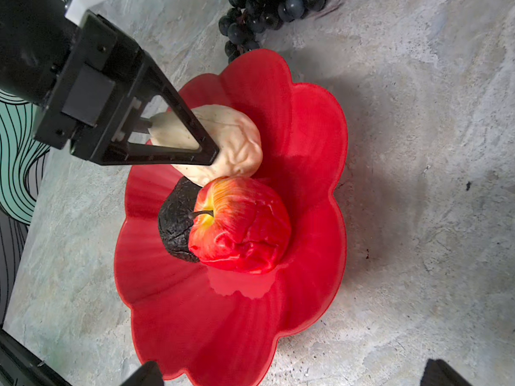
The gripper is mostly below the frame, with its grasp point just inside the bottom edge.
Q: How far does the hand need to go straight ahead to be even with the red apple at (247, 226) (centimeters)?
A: 10.8
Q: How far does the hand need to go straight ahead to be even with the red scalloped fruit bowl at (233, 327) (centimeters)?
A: 10.5
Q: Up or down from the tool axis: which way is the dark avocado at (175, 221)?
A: down
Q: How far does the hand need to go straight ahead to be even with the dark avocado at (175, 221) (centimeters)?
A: 15.7
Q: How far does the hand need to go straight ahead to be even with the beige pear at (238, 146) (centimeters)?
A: 15.4
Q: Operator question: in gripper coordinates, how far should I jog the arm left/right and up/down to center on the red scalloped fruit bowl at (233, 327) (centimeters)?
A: 4.5 left, then 9.2 down
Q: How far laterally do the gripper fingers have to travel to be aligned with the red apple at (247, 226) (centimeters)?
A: 2.8 left
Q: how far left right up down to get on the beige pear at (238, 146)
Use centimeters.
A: 3.9 left, then 3.2 up
